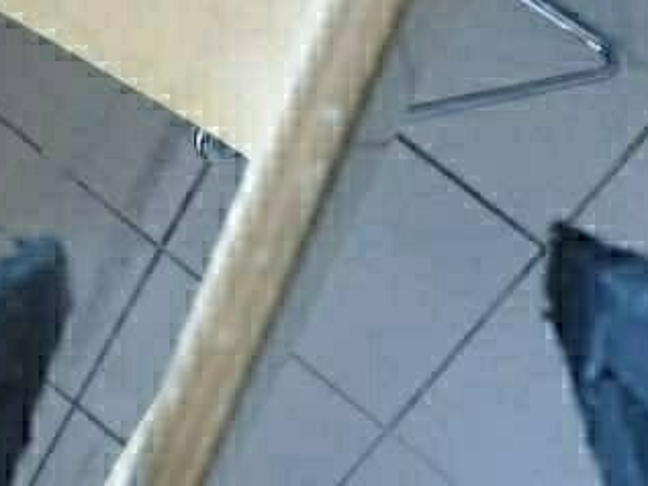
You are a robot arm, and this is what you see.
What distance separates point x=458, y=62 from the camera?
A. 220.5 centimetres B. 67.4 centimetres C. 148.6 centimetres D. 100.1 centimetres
D
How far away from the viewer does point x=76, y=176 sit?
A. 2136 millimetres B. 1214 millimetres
B
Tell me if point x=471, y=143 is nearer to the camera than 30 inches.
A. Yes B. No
B
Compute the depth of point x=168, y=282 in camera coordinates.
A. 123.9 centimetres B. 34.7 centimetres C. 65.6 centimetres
A
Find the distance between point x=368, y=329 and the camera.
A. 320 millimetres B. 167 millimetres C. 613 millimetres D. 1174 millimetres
D
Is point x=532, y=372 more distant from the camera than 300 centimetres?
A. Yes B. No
B
